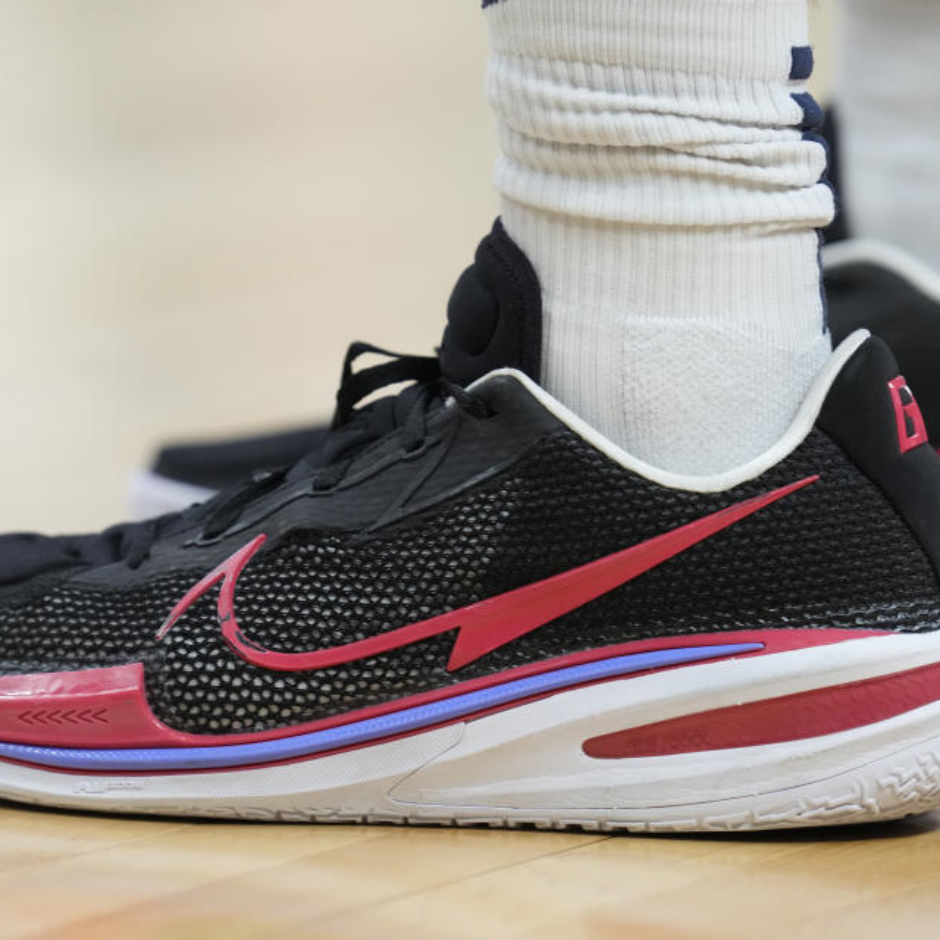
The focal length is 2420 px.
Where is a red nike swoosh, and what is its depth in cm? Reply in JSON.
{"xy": [475, 617], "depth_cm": 64.4}
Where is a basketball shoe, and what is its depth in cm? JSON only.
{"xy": [472, 622], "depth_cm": 64.4}
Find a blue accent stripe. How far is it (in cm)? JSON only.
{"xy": [344, 732], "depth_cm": 65.4}
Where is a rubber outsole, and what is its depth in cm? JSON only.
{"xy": [550, 757], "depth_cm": 64.5}
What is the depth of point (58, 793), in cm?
67.2
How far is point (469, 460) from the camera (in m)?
0.645
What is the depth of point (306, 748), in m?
0.655
